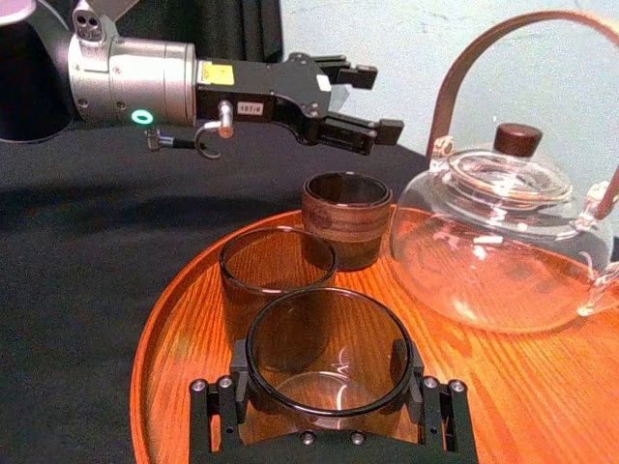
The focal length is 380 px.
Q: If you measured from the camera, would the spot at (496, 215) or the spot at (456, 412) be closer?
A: the spot at (456, 412)
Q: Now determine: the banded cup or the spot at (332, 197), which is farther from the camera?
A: the spot at (332, 197)
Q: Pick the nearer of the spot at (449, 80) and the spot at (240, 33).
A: the spot at (449, 80)
